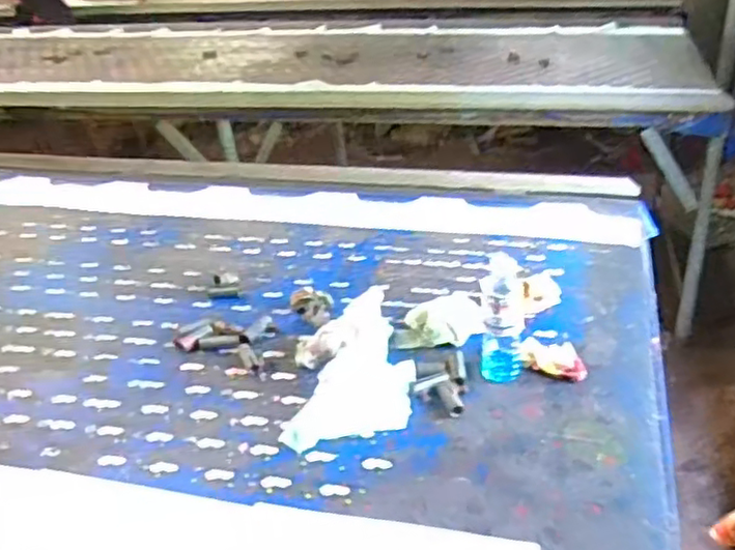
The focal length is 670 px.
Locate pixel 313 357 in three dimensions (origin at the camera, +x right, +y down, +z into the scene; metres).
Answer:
(-0.080, 0.128, 1.044)

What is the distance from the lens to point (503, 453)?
84.3 centimetres

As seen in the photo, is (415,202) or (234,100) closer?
(415,202)

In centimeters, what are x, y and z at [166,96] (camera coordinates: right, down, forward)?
(-76.6, -68.7, 272.6)

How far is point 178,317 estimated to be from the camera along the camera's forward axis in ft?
4.00

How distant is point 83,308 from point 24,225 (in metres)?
0.52

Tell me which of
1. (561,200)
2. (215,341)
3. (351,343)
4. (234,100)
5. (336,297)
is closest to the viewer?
(351,343)

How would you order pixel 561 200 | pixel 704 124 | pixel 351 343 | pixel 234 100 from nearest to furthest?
pixel 351 343
pixel 561 200
pixel 704 124
pixel 234 100

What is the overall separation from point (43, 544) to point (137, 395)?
0.27 m

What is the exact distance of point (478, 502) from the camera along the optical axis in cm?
77.1

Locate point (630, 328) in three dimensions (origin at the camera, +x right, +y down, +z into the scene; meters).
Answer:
(0.436, 0.089, 1.068)

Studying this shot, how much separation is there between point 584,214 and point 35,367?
109.7cm

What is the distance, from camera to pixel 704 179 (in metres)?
2.22

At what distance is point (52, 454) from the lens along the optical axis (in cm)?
94.6

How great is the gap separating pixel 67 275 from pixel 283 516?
0.85 meters

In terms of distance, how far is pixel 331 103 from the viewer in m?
2.44

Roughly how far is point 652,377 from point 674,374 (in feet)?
5.73

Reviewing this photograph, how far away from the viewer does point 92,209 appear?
176.4 cm

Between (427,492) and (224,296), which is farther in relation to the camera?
(224,296)

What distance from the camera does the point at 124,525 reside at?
81.6 centimetres

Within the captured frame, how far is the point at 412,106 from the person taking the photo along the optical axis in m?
2.40

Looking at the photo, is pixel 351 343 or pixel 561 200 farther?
pixel 561 200

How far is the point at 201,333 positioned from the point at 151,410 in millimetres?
170
